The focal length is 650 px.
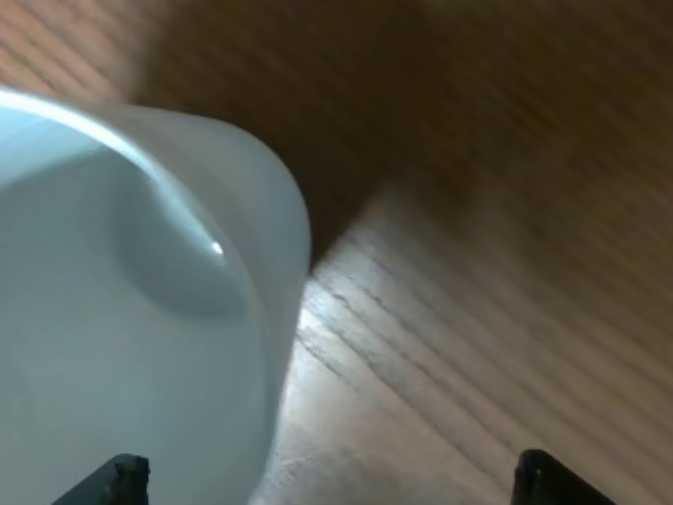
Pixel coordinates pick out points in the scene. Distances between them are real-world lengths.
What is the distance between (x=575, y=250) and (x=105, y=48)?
0.123 metres

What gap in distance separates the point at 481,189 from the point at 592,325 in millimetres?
44

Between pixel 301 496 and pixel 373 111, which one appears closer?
pixel 373 111

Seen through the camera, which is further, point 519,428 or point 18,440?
point 519,428

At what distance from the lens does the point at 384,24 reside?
146 millimetres

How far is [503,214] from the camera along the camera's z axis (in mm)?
154

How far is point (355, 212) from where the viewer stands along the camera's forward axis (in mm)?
159

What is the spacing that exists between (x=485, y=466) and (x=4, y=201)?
0.135 m

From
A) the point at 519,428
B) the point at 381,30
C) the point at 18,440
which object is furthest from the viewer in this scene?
the point at 519,428

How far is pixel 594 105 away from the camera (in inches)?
5.71

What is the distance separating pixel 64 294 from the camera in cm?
14.7

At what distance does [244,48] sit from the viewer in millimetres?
152

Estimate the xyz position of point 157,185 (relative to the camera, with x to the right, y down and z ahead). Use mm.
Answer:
(-46, -17, 163)

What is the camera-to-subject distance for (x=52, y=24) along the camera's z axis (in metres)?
0.156

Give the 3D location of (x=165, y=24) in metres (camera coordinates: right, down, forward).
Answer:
(-0.041, -0.054, 0.152)

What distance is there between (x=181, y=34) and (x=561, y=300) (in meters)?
0.112

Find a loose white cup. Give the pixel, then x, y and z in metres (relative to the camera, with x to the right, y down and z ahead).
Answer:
(14,317), at (-0.068, 0.014, 0.134)

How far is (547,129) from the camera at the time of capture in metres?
0.148
